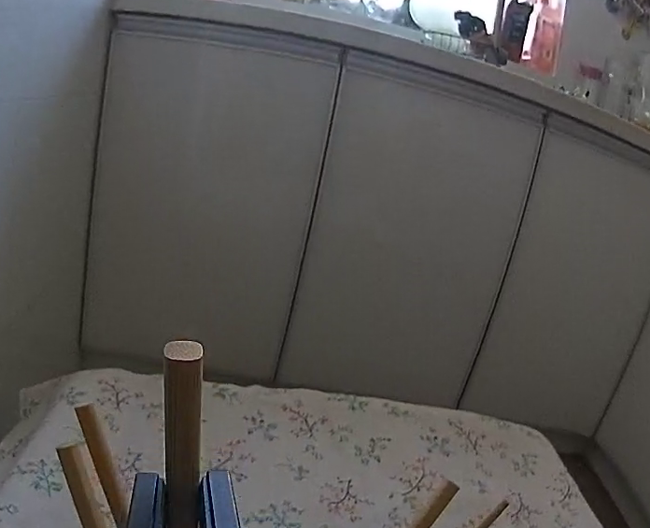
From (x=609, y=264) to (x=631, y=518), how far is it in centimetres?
55.2

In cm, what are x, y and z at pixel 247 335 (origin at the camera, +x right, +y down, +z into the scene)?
(-14.8, 13.9, 109.9)

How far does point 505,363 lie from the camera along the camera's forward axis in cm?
118.1

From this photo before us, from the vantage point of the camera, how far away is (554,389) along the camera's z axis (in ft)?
3.990

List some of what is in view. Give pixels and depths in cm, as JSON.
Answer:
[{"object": "curved dark sink tap", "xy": [498, 18], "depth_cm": 135.3}, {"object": "white countertop", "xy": [507, 78], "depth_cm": 98.9}, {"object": "chopstick", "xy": [184, 432], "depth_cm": 11.3}]

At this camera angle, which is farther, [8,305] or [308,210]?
[308,210]

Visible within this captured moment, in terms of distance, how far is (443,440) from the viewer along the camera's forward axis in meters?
0.624

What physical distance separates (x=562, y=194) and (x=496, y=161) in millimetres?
163

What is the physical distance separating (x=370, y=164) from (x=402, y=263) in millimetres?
194

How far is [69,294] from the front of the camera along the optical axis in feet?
3.129

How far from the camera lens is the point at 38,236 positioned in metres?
0.743

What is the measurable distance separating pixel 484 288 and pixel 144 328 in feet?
2.215

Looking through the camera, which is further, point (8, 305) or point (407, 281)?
point (407, 281)

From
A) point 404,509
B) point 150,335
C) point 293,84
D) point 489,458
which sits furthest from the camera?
point 150,335

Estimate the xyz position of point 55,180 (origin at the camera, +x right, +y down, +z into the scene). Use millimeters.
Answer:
(-387, -131, 774)

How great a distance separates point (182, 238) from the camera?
1.029 meters

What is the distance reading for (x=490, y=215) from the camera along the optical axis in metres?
1.075

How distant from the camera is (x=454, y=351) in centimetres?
115.6
